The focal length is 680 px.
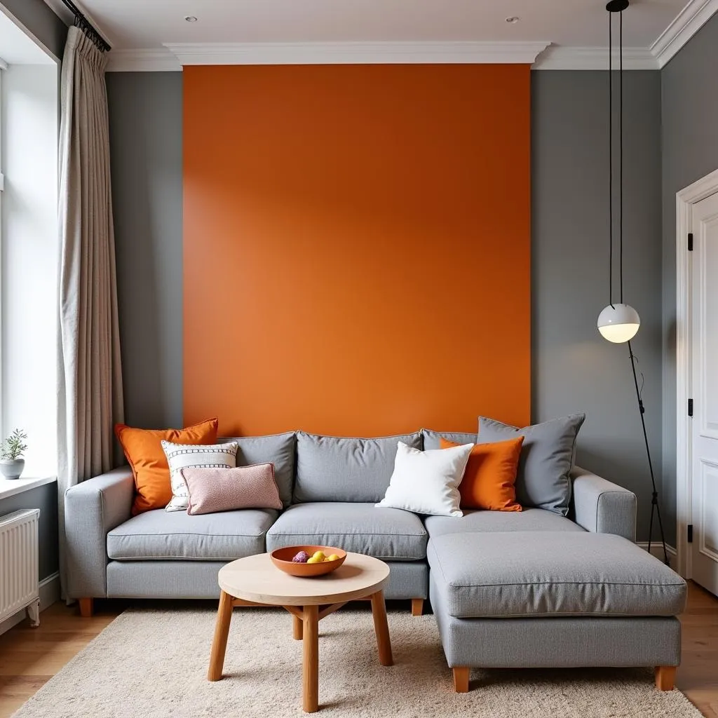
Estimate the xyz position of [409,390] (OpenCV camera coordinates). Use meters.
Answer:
(0.31, 0.19, 4.10)

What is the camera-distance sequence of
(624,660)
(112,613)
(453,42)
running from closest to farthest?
(624,660) → (112,613) → (453,42)

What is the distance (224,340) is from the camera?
413cm

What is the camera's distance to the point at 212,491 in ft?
11.1

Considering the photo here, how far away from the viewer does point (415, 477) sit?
11.4 ft

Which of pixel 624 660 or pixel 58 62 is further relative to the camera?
pixel 58 62

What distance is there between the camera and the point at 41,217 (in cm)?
364

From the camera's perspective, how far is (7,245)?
3.66 m

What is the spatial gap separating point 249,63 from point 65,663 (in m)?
3.38

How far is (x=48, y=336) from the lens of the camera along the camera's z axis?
3.64 metres

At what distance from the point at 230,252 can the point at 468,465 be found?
191cm

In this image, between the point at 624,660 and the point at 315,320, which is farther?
the point at 315,320

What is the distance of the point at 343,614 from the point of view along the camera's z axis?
3.23 metres

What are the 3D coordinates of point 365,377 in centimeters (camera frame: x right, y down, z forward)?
(4, 11, 411)

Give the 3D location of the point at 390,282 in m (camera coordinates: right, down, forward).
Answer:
(0.19, -0.47, 4.11)

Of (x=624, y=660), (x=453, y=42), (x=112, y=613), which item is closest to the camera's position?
(x=624, y=660)

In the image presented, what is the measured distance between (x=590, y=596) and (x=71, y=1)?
378 centimetres

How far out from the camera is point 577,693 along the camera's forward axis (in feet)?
8.09

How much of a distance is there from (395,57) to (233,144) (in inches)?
43.9

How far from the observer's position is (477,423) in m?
4.10

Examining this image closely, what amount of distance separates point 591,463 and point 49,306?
3.25 meters

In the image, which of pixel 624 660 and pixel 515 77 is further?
pixel 515 77

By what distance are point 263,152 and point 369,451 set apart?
193 cm
